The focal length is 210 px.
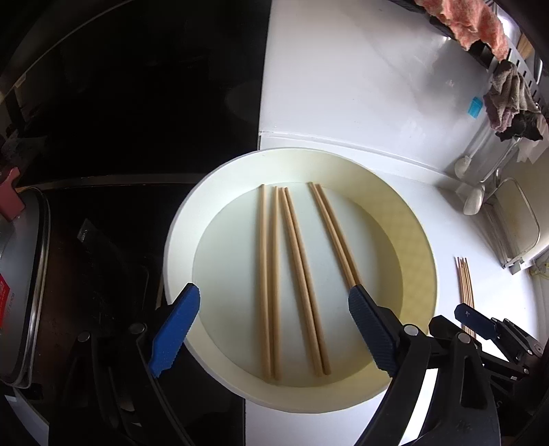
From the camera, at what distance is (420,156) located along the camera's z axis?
358 mm

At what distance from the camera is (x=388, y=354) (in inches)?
2.41

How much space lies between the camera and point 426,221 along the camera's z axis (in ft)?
1.10

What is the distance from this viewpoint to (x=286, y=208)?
26.6 cm

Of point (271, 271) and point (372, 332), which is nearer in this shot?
point (372, 332)

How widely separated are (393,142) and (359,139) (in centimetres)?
7.6

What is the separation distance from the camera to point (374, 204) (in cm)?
27.4

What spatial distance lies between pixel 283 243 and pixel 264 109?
0.722 ft

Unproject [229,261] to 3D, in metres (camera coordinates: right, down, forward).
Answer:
(-0.049, 0.036, 0.225)

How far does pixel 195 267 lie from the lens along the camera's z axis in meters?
0.22

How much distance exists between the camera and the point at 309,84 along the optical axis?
263mm

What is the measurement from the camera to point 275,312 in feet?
0.65

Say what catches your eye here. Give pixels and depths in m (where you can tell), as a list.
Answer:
- metal pot (21,274)
- dark stovetop (120,86): 0.166 m
- round cream tray (178,240): 0.186 m
- wire rack (522,233)

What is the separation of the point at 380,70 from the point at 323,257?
0.30m

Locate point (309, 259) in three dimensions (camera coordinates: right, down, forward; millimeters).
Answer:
(40, 35, 238)

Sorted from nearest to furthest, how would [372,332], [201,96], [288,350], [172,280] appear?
1. [372,332]
2. [172,280]
3. [288,350]
4. [201,96]

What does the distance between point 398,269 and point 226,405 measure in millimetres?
267

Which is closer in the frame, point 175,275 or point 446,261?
point 175,275
